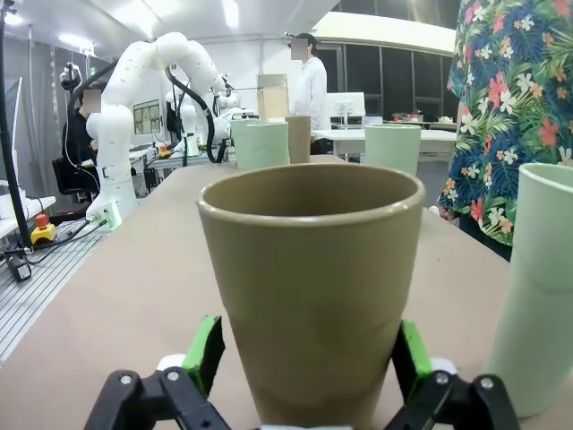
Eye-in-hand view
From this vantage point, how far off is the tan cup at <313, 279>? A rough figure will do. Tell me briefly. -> The camera sees the tan cup at <313, 279> at a depth of 82 mm.
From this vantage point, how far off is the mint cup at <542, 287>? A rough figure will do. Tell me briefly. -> The camera sees the mint cup at <542, 287> at a depth of 130 mm.
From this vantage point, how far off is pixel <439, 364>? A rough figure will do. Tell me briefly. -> The camera sees pixel <439, 364> at a depth of 93 mm.
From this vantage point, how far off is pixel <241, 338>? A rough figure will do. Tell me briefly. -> The camera sees pixel <241, 338> at a depth of 109 mm.
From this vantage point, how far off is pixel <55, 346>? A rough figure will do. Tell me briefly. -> The camera sees pixel <55, 346> at a depth of 250 mm.
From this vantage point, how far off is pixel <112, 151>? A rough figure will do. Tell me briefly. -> The camera sees pixel <112, 151> at a depth of 879 mm.
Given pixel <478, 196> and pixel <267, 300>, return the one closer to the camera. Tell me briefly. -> Looking at pixel <478, 196> and pixel <267, 300>, the camera sits closer to pixel <267, 300>.
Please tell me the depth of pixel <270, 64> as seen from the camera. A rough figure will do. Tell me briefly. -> Measured from the camera, pixel <270, 64> is 5121 mm away.
